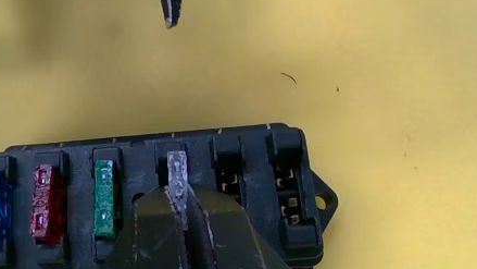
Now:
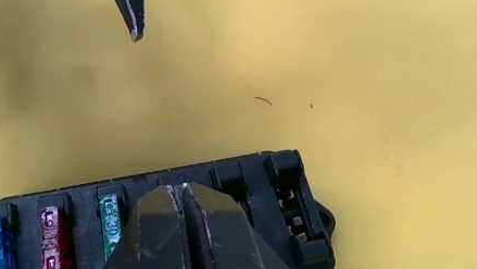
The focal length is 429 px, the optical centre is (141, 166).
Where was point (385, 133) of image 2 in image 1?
[409, 128]
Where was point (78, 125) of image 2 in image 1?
[97, 80]
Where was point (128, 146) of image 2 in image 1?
[145, 107]
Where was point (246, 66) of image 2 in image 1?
[277, 38]
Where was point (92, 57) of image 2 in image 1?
[120, 8]
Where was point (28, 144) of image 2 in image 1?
[46, 93]
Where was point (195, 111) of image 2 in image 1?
[216, 79]
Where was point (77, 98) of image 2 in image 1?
[100, 51]
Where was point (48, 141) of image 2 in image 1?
[66, 92]
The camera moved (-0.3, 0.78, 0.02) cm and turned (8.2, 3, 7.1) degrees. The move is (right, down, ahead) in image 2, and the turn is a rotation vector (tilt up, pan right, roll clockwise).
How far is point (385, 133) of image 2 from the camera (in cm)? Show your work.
Same point in image 1: (409, 128)
Lens distortion: small
Corrected for the turn = (409, 128) rotated by (-8.2, -3, -7.1) degrees = (374, 159)
Disparity in y = 159 − 133 = 26 px
Pixels from centre = 159 − 166 = -7 px
Depth = (focal length × move down − pixels from centre × move ahead) ÷ disparity = (429 × 0.78 − (-7) × 0.02) ÷ 26 = (334.62 − (-0.14)) ÷ 26 = 334.76 ÷ 26 = 12.9 cm
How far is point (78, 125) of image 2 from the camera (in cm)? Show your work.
Same point in image 1: (97, 80)
Lens distortion: small
Corrected for the turn = (97, 80) rotated by (-8.2, -3, -7.1) degrees = (69, 149)
Disparity in y = 149 − 125 = 24 px
Pixels from centre = 149 − 166 = -17 px
Depth = (focal length × move down − pixels from centre × move ahead) ÷ disparity = (429 × 0.78 − (-17) × 0.02) ÷ 24 = (334.62 − (-0.34)) ÷ 24 = 334.96 ÷ 24 = 14.0 cm
